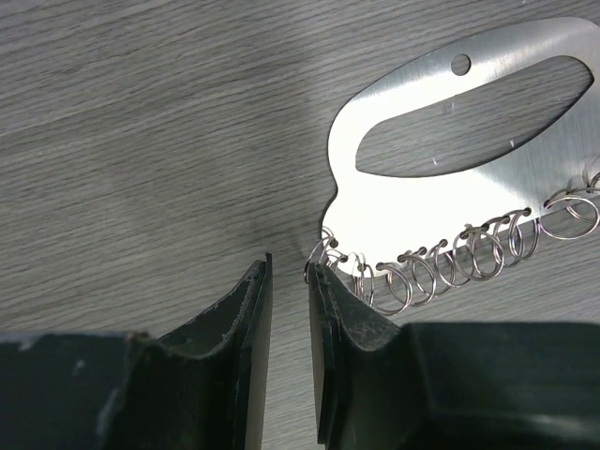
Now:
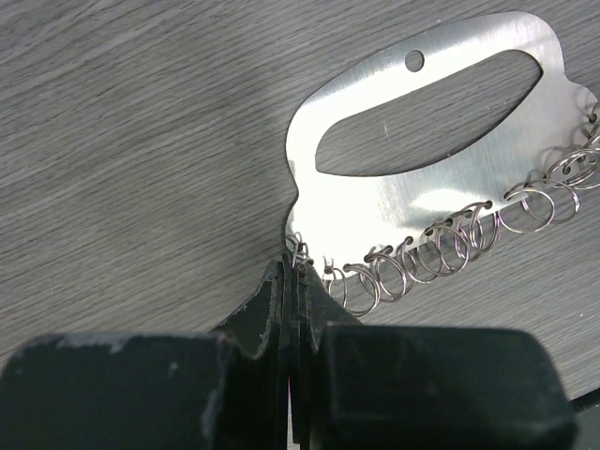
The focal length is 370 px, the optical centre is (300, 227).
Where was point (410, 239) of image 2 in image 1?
[444, 242]
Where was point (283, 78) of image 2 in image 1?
[330, 76]
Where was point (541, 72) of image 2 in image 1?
[592, 80]
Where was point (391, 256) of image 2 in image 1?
[423, 258]
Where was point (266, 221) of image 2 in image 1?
[304, 217]
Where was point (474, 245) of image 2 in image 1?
[513, 251]
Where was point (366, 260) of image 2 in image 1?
[398, 260]
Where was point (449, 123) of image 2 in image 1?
[492, 127]
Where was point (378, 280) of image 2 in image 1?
[413, 280]
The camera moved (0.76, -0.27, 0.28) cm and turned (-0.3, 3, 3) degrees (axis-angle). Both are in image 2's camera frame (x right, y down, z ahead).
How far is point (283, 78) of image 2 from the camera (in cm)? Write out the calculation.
In image 1: (330, 76)
Lens distortion: small
Corrected for the turn = (330, 76) rotated by (0.3, -3, -3) degrees = (303, 73)
Disparity in x = 303 − 283 = 20 px
Pixels from centre = 303 − 300 = 3 px
Depth = (focal length × move right − pixels from centre × move ahead) ÷ disparity = (370 × 0.76 − 3 × 0.28) ÷ 20 = (281.2 − 0.84) ÷ 20 = 280.36 ÷ 20 = 14.0 cm
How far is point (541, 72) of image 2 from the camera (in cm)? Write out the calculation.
In image 1: (592, 80)
Lens distortion: small
Corrected for the turn = (592, 80) rotated by (0.3, -3, -3) degrees = (555, 69)
Disparity in x = 555 − 541 = 14 px
Pixels from centre = 555 − 300 = 255 px
Depth = (focal length × move right − pixels from centre × move ahead) ÷ disparity = (370 × 0.76 − 255 × 0.28) ÷ 14 = (281.2 − 71.4) ÷ 14 = 209.8 ÷ 14 = 15.0 cm
